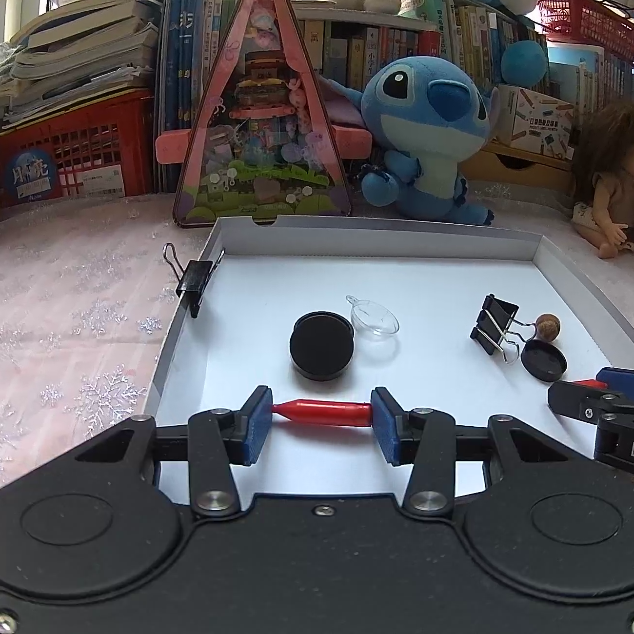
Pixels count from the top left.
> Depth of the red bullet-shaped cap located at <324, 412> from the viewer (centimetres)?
The camera is 15.9 centimetres from the red bullet-shaped cap located at <324, 412>.
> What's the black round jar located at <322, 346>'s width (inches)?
I'd say 1.3 inches.
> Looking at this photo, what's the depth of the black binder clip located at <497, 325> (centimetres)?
Roughly 20.4 centimetres from the viewpoint.
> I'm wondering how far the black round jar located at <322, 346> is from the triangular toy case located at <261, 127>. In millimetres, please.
Around 246 millimetres.
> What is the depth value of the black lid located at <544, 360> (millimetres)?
Approximately 208 millimetres.
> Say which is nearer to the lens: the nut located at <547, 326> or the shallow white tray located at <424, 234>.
The nut is closer to the camera.
